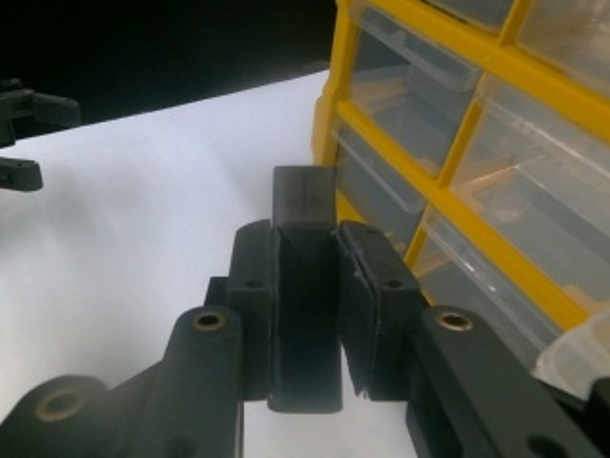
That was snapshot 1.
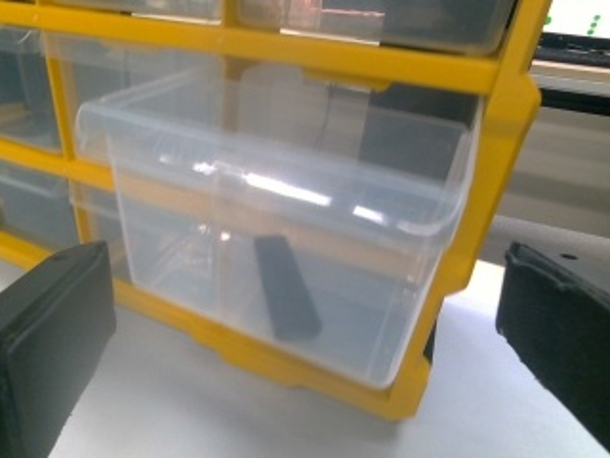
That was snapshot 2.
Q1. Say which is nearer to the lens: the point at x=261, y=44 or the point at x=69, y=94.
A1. The point at x=261, y=44 is closer to the camera.

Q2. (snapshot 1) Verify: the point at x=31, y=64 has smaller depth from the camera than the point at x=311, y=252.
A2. nope

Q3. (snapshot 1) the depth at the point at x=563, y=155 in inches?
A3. Looks like 8.0 inches.

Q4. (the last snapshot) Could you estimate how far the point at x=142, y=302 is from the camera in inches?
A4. 11.8 inches or so.

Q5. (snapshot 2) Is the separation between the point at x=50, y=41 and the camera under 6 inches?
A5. nope

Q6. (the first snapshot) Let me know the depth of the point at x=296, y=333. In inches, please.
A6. 3.6 inches, roughly.

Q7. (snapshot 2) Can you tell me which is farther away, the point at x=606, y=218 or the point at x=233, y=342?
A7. Farther: the point at x=606, y=218

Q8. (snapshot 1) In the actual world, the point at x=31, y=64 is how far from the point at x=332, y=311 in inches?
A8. About 27.1 inches, straight-line.

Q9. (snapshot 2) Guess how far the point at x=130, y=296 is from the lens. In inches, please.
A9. Its depth is about 12.0 inches.

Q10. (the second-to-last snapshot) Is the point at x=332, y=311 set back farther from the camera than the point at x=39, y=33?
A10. nope

